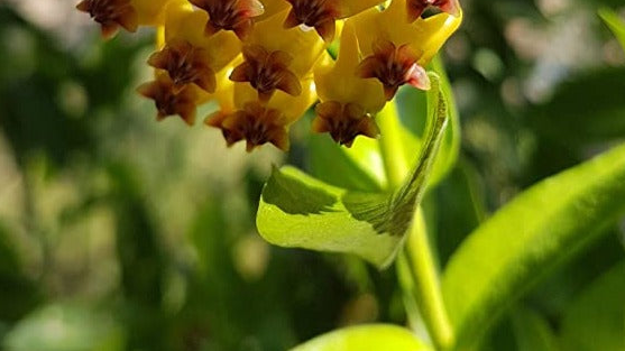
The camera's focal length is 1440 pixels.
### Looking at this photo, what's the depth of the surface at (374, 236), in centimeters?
21.9 cm or so.

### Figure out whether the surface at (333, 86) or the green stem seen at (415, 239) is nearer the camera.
the surface at (333, 86)

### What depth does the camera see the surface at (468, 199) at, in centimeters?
Looks like 30.3 cm.

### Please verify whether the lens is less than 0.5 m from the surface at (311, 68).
yes

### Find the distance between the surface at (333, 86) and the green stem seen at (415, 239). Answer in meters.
Looks like 0.049 m.

